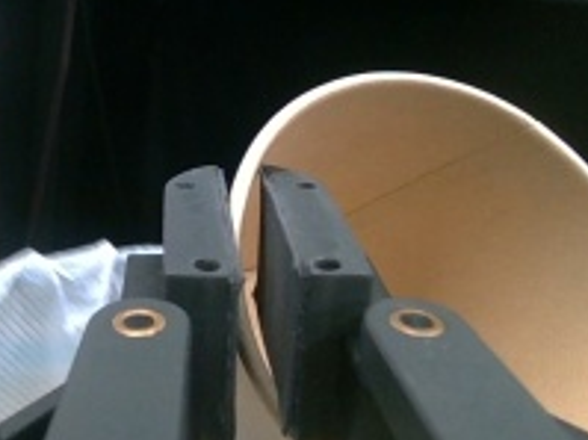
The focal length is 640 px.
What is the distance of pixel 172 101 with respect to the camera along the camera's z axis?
1.40 meters

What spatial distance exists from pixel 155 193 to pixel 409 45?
68.0cm

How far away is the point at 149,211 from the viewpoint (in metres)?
1.50

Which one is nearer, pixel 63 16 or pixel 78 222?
pixel 63 16

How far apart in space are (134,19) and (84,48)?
0.456ft

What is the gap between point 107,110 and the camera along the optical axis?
141.9cm

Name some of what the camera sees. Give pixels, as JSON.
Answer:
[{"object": "cup", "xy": [491, 261]}]

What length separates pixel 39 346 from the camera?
247 millimetres

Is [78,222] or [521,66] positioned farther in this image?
[78,222]

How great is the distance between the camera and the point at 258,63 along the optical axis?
126.1 cm

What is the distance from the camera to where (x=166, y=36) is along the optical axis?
1.37m

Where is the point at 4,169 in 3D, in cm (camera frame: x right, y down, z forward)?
(-65.4, -11.2, 136.2)

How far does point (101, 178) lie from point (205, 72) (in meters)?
0.37

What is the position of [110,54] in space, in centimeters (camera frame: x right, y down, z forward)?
(-41.0, -37.2, 137.9)

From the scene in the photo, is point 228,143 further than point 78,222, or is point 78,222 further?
point 78,222

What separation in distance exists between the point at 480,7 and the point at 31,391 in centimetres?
95.4

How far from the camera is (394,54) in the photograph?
1113 millimetres

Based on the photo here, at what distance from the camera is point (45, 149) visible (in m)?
1.36
